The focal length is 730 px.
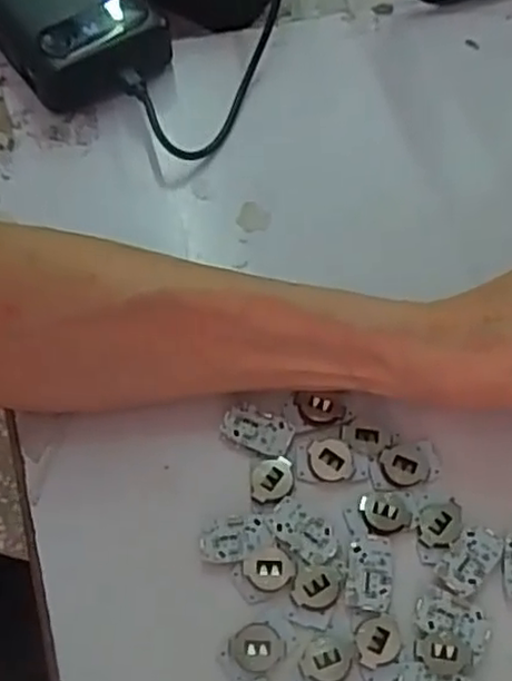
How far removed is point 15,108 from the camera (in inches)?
15.44

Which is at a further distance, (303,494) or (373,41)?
(373,41)

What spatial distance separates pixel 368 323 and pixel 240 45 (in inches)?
8.07

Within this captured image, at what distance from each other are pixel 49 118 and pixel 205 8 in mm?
130

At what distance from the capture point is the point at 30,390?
0.29 meters

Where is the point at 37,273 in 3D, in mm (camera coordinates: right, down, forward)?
(-81, -22, 280)

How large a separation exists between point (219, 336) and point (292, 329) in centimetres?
2.8

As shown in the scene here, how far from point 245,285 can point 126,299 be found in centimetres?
4.6

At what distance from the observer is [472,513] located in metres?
0.29

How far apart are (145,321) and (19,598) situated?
0.952ft

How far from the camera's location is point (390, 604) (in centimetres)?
27.1

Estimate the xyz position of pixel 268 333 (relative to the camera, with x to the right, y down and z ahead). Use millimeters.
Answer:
(5, -1, 287)

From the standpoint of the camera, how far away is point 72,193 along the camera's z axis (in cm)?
37.8

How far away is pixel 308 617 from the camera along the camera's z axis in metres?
0.27

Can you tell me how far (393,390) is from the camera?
0.29 metres

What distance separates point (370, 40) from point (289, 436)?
0.767 ft

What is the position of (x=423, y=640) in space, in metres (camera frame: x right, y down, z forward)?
(0.064, 0.114, 0.264)

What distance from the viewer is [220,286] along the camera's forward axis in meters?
0.29

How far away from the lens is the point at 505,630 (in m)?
0.27
